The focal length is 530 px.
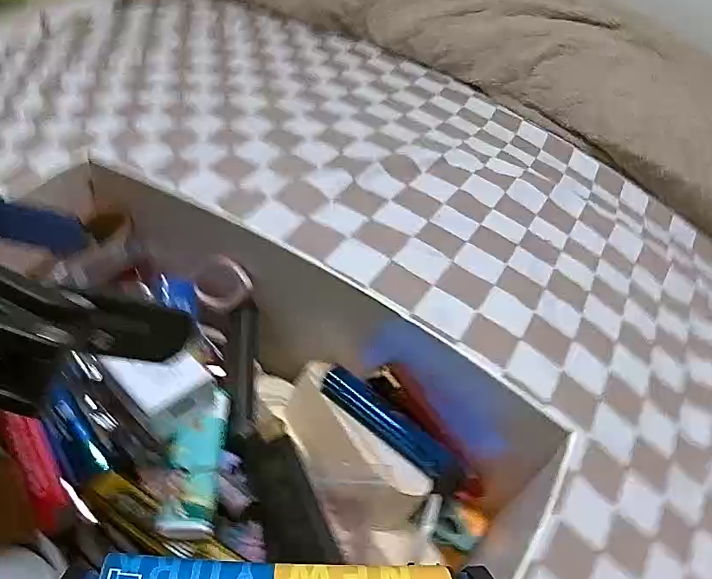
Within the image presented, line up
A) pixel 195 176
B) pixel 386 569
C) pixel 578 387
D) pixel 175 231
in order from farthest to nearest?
pixel 195 176 > pixel 578 387 > pixel 175 231 > pixel 386 569

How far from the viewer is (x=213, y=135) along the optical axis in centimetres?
52.8

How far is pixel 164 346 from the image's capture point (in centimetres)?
15.6

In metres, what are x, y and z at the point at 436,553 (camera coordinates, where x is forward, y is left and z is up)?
(0.216, -0.039, -0.115)

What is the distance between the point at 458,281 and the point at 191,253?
22.7 centimetres

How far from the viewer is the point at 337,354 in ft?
0.87

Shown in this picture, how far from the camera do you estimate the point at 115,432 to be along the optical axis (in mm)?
215

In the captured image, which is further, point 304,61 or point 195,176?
point 304,61

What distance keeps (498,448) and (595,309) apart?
279 millimetres

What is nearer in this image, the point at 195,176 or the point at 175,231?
the point at 175,231

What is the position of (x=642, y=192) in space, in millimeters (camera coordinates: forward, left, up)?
(670, -399, 158)

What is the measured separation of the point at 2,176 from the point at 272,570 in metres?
0.49

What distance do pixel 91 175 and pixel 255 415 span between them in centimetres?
18.4

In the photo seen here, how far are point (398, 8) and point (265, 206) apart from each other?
1.685 feet

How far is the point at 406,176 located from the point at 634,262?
0.869 feet

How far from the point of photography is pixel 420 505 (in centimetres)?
21.0

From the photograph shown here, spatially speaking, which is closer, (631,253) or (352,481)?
(352,481)

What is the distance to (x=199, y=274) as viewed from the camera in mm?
288

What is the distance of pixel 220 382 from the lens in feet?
0.84

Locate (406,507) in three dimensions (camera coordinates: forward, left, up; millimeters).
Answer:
(206, -22, -88)

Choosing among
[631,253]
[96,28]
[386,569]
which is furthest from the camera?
[96,28]

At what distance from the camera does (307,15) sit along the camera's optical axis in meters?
0.80

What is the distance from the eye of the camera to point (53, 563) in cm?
16.0
